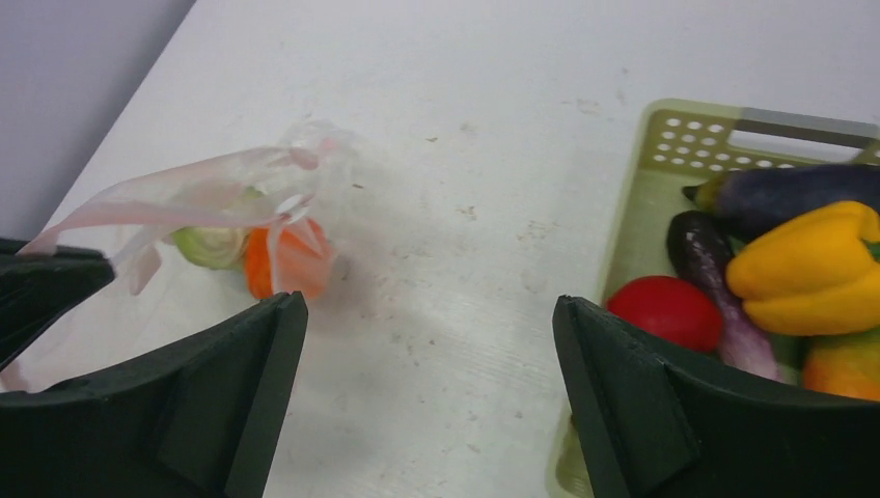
Along the direction of approach, how far does the red tomato lie ahead of the tips?
Answer:
80 millimetres.
Do you need to move left to be aligned with the red tomato?
Answer:
No.
